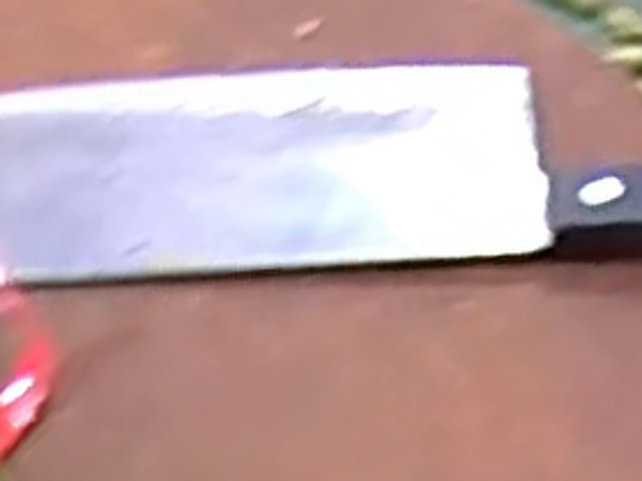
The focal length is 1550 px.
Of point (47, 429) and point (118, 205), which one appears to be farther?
point (118, 205)

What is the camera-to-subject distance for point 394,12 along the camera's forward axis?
1.609 ft

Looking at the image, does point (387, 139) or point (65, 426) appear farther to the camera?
point (387, 139)

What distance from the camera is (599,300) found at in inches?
16.72

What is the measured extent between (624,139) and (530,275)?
0.058m

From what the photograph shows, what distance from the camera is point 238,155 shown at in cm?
46.4

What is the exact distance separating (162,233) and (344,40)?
0.290 feet

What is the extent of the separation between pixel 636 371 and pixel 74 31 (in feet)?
0.680

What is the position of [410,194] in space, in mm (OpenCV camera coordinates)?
(26, -13, 445)

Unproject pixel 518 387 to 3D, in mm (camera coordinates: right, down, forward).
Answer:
(53, 39, 414)

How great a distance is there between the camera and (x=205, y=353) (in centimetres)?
42.7

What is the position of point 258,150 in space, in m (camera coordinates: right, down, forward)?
(-0.018, -0.026, 0.462)

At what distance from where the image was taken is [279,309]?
1.421 ft

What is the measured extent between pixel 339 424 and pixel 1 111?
0.484ft

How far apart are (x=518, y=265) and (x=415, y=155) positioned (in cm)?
4.7

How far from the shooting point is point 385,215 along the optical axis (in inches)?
17.42

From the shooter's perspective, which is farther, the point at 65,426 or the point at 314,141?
the point at 314,141

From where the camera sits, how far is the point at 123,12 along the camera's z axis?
1.640 ft

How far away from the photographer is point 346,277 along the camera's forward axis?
437 millimetres

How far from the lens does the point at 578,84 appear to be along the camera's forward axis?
474 mm

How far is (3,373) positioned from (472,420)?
126 mm
